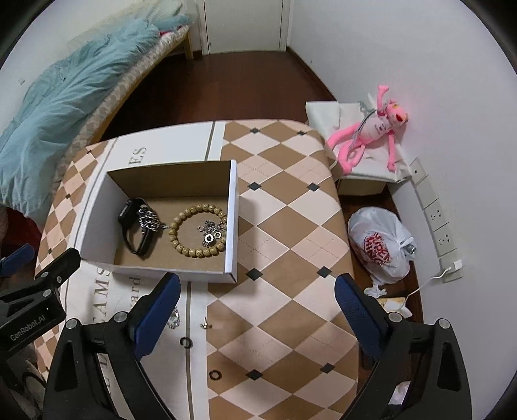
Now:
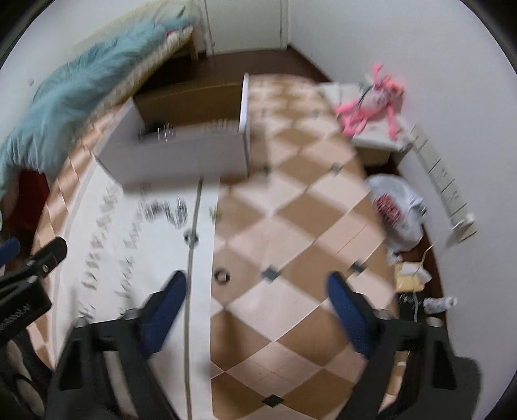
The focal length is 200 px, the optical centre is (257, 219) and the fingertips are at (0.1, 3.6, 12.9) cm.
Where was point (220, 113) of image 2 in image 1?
[207, 191]
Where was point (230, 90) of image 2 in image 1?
[217, 167]
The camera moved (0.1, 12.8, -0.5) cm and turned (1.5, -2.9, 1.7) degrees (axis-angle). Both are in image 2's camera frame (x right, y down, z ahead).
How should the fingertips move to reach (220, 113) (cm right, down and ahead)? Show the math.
Match in image 1: (207, 191)
Lens distortion: too large to triangulate
Depth by eye ≈ 26.1 cm
Right of the camera ≈ -5.3 cm
Down from the camera ≈ -15.6 cm
From the fingertips = (right, down, depth) − fingertips = (-5.3, -15.6, 26.1) − (0.1, 3.6, 12.9) = (-5.4, -19.2, 13.2) cm
Between the fingers? no
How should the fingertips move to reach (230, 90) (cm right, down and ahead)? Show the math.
Match in image 1: (217, 167)
Lens distortion: too large to triangulate
Depth by eye ≈ 22.9 cm
Right of the camera ≈ -3.6 cm
Down from the camera ≈ -17.5 cm
From the fingertips = (right, down, depth) − fingertips = (-3.6, -17.5, 22.9) − (0.1, 3.6, 12.9) = (-3.7, -21.1, 10.0) cm
Between the fingers? no
